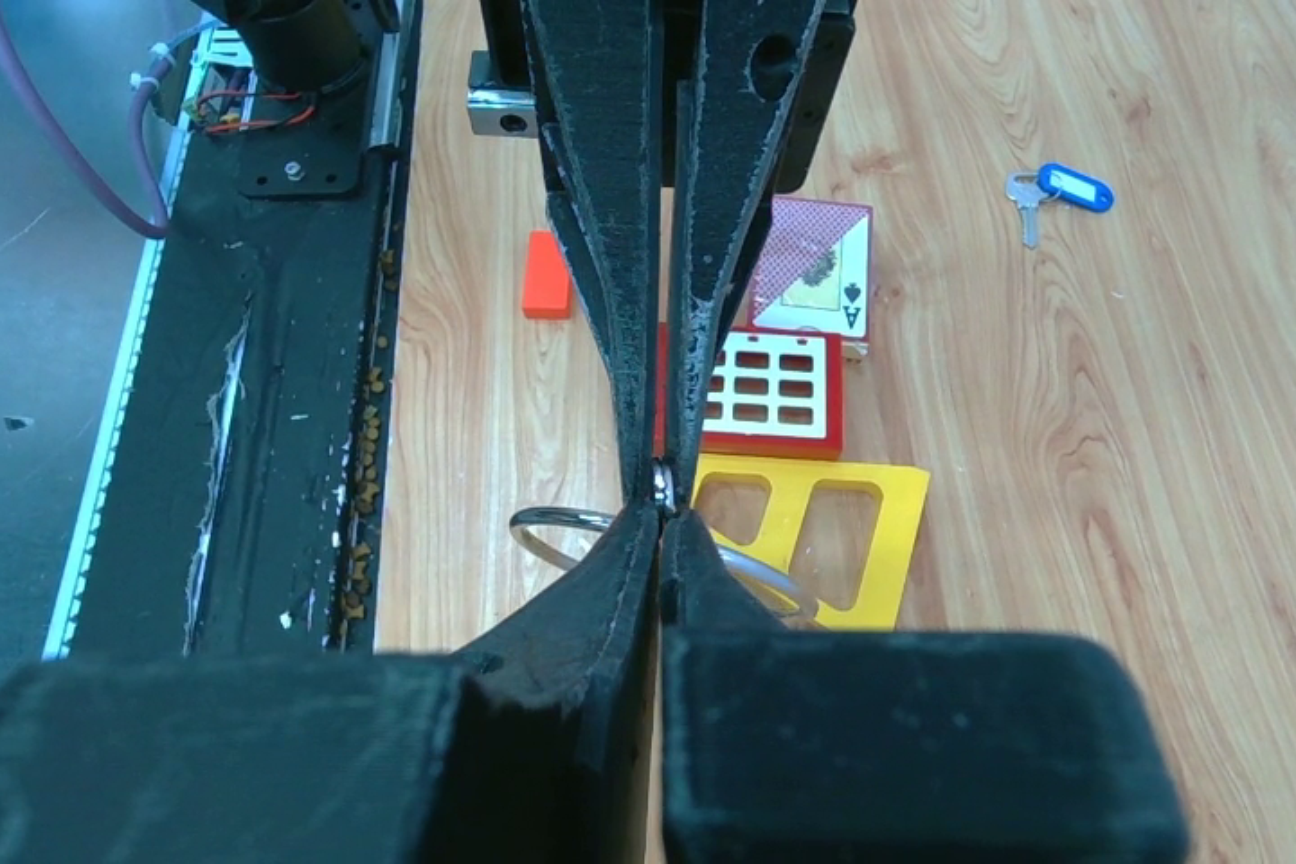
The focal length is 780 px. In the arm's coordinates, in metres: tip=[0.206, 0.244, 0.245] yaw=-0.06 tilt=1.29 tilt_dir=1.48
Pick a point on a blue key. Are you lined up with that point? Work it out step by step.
Blue key: at (1053, 191)
Where the gripper would land if lowered straight down: (651, 662)
Offset right in the picture: about 0.238 m
Offset up in the picture: about 0.272 m
Picture right, in the arm's axes = (cos(yaw), sin(yaw)) = (cos(-0.06), sin(-0.06)) = (0.998, -0.060)
Picture up, in the arm's axes = (-sin(yaw), cos(yaw)) = (0.060, 0.998)
Move = offset right * picture right + offset up * picture up = 0.238 * (0.998, -0.060) + 0.272 * (0.060, 0.998) = (0.254, 0.257) m
Goal = tip + move = (0.206, 0.244) + (0.254, 0.257) = (0.460, 0.501) m
Distance to move = sqrt(0.254^2 + 0.257^2) = 0.361 m
Lined up (within 0.02 m)? 0.361 >= 0.02, so no
